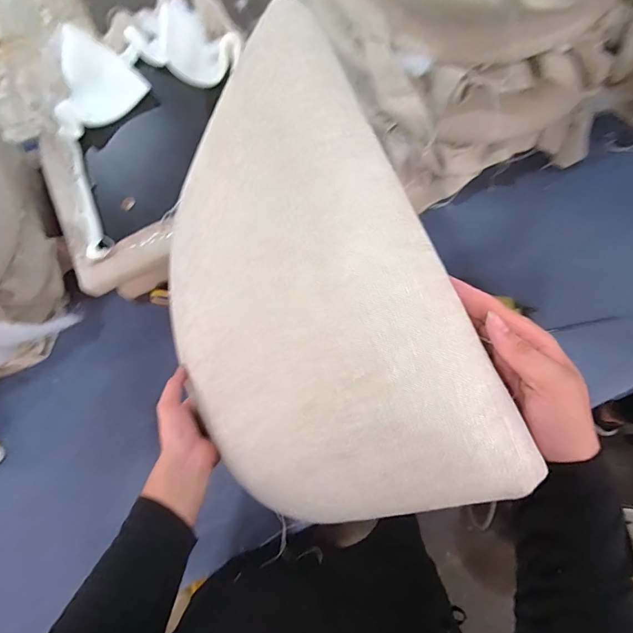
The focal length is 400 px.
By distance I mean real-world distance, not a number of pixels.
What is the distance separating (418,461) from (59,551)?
76.0 cm

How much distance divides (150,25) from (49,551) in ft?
3.200

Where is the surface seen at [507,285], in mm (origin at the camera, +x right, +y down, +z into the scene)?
(417, -65, 846)

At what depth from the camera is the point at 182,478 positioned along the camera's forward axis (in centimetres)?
49.3

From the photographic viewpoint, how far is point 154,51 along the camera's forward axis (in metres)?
0.810

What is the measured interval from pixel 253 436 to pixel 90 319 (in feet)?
1.637

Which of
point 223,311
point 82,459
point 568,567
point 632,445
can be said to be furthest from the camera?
point 632,445

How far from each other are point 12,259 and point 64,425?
300 mm

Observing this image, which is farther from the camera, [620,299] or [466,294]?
[620,299]

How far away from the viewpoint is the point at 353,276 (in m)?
0.307

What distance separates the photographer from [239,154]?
39.8 centimetres

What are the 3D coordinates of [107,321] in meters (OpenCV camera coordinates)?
(-0.394, 0.012, 0.786)

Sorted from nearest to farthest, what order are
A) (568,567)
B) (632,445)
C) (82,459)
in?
(568,567)
(82,459)
(632,445)

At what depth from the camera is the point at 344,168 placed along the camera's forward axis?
1.032ft

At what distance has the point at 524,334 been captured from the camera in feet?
0.960

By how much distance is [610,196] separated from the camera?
2.670 feet

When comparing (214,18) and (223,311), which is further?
(214,18)

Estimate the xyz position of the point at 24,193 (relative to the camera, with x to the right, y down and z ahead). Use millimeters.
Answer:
(-552, -232, 809)

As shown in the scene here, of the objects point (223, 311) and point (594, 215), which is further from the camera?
point (594, 215)

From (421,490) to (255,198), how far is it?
0.961 feet

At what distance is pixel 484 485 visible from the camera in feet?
0.838

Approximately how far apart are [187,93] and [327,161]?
1.899 feet

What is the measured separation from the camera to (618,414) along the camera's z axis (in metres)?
1.229
